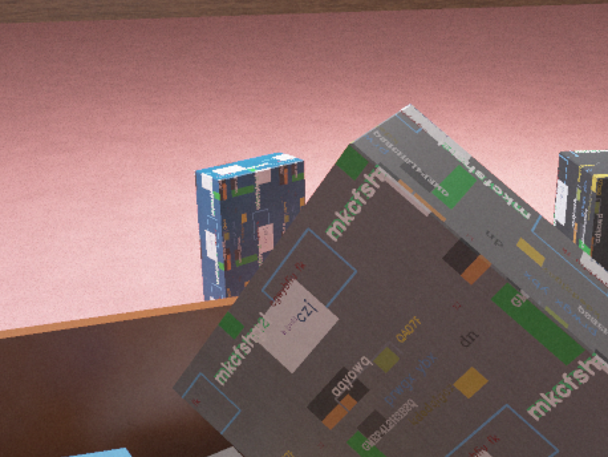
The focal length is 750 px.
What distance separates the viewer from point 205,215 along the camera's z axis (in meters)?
0.682

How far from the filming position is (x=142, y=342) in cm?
49.9

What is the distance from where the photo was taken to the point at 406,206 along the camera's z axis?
27.3 cm

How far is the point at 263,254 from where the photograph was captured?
702 mm

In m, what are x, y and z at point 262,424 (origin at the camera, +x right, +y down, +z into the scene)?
(-0.019, 0.089, 0.349)

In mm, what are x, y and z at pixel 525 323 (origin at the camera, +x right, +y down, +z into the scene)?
(80, 34, 268)

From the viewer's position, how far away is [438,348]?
0.289 m

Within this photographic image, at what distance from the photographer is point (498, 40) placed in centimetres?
274.8

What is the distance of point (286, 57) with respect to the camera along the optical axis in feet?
7.842

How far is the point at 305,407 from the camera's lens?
333 mm

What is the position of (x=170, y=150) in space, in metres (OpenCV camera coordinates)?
(-0.234, -0.138, 1.344)

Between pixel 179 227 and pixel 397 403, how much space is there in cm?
70.8

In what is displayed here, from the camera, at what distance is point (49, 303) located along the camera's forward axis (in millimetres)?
790
